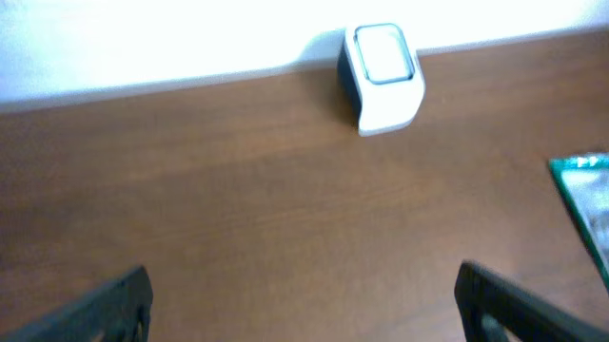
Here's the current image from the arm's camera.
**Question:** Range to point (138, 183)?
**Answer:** 36.7 centimeters.

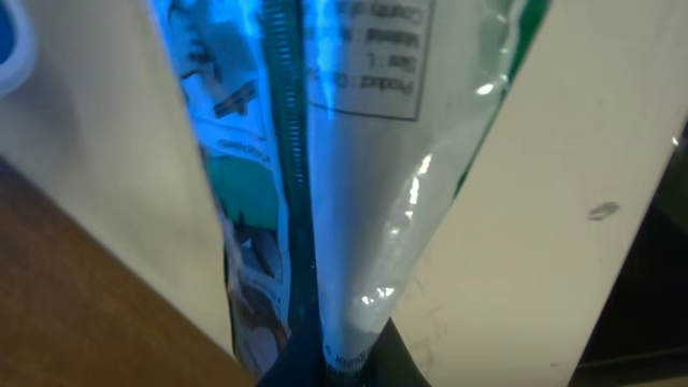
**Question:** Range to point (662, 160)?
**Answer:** 23.4 centimeters.

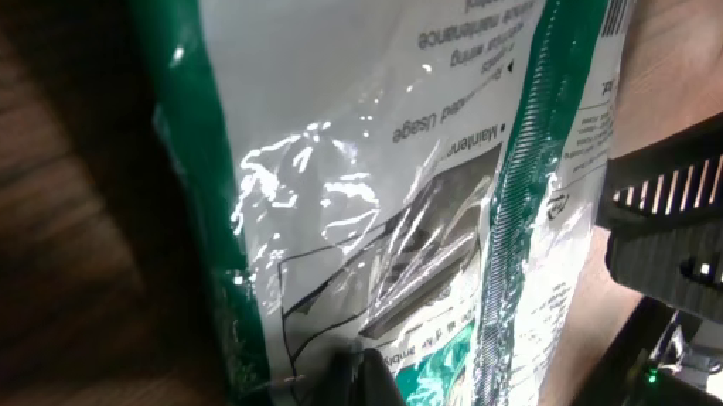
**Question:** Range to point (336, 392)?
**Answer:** 7.5 centimeters.

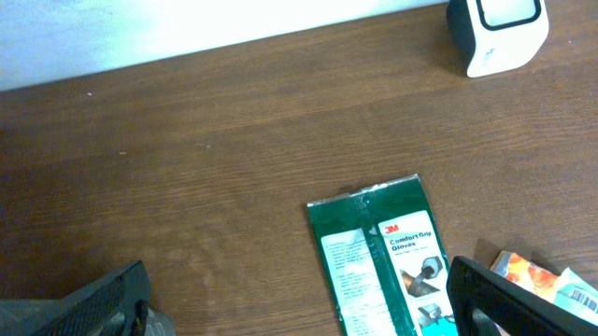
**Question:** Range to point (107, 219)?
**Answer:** 40.6 centimeters.

